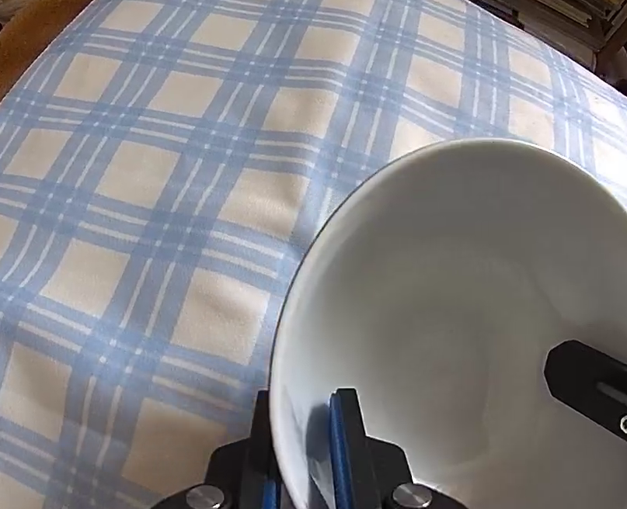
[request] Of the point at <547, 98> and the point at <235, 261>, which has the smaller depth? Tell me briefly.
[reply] Going with the point at <235, 261>.
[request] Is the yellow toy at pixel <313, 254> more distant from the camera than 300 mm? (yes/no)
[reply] I can't find the yellow toy in this picture.
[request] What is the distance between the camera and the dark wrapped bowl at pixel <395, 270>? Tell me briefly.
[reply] This photo doesn't show any dark wrapped bowl.
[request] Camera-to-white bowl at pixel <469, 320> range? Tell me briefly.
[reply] Around 137 mm.
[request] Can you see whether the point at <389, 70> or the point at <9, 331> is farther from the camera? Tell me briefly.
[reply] It would be the point at <389, 70>.
